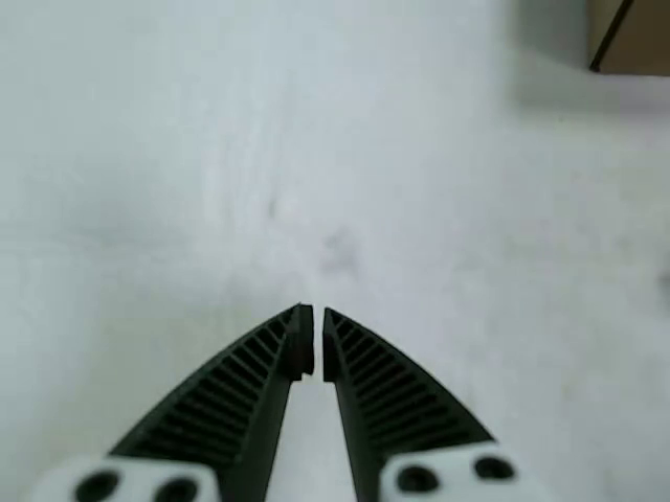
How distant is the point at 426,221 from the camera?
0.589 feet

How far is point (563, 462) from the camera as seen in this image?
0.474ft

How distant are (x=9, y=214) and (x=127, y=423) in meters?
0.111

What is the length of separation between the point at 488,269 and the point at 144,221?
0.452ft

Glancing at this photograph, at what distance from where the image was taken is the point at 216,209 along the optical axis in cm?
19.4

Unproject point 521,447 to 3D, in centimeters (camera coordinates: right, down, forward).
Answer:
(5.8, 6.1, 14.8)

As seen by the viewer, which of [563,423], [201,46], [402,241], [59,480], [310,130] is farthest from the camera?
[201,46]

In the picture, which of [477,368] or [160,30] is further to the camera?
[160,30]

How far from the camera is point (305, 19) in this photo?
22.6 cm

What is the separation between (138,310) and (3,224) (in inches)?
3.17

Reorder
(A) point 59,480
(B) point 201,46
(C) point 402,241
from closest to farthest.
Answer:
(A) point 59,480
(C) point 402,241
(B) point 201,46

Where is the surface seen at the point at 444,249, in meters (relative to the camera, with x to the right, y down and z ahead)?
(0.040, 0.000, 0.175)

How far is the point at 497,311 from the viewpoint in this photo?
16.4cm

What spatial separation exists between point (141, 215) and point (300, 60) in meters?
0.100

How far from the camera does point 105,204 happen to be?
202mm

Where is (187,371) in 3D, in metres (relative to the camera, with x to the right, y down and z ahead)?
(-0.053, 0.044, 0.170)

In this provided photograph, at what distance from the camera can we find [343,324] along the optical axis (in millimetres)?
118

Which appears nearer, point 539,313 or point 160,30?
point 539,313

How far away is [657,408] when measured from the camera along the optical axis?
0.146 m

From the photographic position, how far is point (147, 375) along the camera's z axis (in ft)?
0.566

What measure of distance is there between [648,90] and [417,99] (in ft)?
0.297

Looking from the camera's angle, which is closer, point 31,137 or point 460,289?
point 460,289

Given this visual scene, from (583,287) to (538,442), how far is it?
0.178 feet
